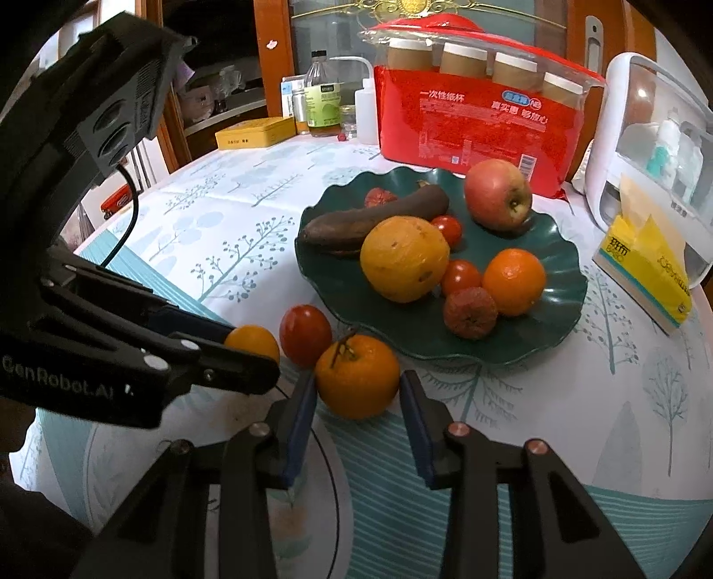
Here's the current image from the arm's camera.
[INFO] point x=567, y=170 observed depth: 26.5 centimetres
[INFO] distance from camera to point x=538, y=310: 16.4 centimetres
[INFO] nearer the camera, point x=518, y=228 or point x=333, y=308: point x=333, y=308
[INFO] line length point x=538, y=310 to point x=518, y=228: 10.3 centimetres
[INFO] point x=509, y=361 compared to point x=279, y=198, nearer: point x=509, y=361
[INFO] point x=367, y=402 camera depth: 11.2 centimetres
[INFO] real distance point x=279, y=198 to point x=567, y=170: 39.9 centimetres
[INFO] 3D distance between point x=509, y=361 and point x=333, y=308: 10.3 centimetres
